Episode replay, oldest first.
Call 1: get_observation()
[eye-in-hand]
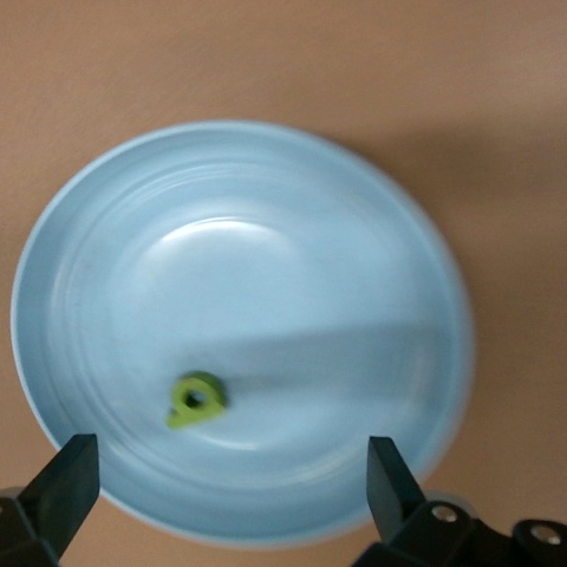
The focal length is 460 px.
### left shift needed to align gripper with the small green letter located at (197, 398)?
Yes.

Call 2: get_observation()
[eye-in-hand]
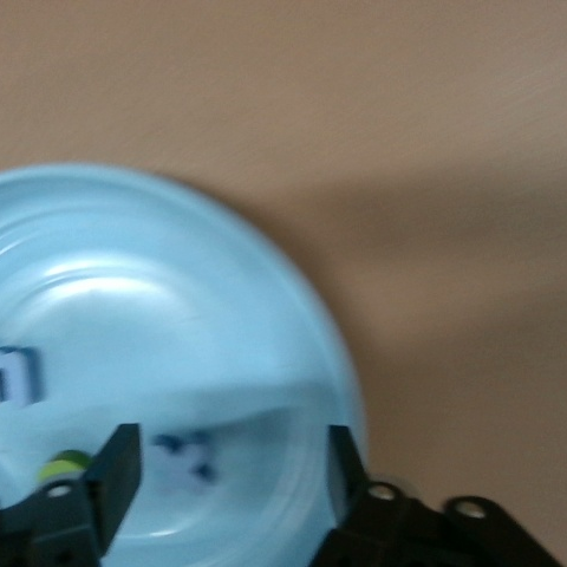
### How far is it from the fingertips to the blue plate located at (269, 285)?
6.5 cm.

